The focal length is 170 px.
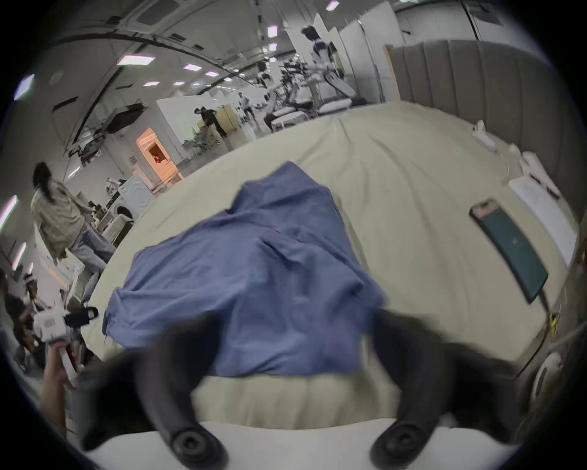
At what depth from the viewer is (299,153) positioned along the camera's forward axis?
495 millimetres

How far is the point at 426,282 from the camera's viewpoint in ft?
0.471

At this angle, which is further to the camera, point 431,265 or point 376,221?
point 376,221

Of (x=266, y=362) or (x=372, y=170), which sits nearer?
(x=266, y=362)

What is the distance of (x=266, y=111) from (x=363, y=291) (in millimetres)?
4153

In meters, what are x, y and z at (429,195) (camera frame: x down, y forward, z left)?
(-0.063, 0.215, -0.214)

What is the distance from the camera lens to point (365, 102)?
1820 millimetres

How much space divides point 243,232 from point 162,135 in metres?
7.964

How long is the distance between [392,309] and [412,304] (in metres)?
0.022

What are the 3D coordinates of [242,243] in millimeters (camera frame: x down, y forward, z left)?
(11, 247, 74)

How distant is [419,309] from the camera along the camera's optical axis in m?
0.132

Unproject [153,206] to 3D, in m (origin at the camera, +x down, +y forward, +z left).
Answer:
(-0.197, 0.915, 0.939)

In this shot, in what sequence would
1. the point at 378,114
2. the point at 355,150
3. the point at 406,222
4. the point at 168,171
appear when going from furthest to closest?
the point at 168,171 > the point at 378,114 > the point at 355,150 > the point at 406,222

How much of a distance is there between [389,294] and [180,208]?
690 mm

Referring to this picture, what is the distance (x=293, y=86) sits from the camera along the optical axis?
356.2cm

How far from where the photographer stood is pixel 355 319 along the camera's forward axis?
0.465 feet

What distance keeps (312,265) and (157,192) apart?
650.0 centimetres

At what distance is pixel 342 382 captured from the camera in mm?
117

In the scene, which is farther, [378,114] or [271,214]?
[378,114]

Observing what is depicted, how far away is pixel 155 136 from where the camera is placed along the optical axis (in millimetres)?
4928

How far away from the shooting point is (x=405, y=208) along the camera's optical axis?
22.0 cm

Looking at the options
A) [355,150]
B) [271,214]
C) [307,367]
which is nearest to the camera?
[307,367]

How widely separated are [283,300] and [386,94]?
3.544 meters
